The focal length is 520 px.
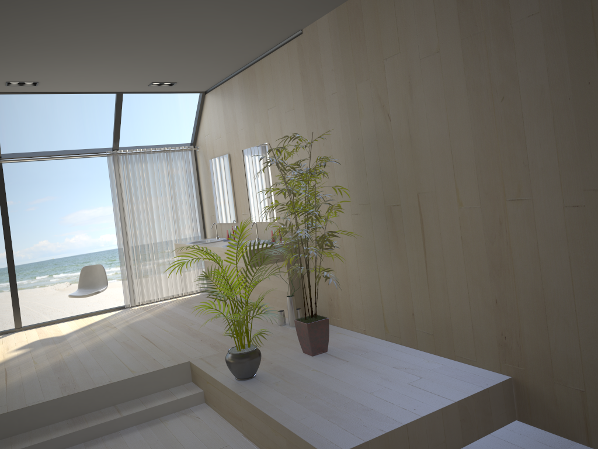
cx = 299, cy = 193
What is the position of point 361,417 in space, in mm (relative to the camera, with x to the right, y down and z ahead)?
(344, 1238, 2857)

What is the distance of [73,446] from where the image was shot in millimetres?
3533

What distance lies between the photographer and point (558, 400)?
9.55 feet

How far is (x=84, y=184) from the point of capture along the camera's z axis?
53.1ft

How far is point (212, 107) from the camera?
6802 millimetres

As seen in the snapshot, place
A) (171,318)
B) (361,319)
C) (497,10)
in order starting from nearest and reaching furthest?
(497,10) → (361,319) → (171,318)

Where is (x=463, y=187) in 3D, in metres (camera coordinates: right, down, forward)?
(1.06, -0.04, 3.34)

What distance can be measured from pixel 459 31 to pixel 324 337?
242cm

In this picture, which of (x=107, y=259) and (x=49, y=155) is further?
(x=107, y=259)

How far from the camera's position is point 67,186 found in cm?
1600

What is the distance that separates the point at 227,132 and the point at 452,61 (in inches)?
145

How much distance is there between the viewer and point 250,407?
10.7 feet

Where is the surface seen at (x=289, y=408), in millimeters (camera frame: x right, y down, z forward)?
(-58, 1285, 3095)

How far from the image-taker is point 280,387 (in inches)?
135

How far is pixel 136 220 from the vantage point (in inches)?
274

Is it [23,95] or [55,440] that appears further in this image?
[23,95]

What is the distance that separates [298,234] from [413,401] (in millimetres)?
1342

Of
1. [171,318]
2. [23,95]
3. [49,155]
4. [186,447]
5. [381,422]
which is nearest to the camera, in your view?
[381,422]

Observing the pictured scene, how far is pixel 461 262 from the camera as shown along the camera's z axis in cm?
342

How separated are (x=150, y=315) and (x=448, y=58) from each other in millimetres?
4666

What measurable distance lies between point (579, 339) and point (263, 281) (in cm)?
352

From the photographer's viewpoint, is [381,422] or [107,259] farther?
[107,259]

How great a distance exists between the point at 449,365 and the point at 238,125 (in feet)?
12.3
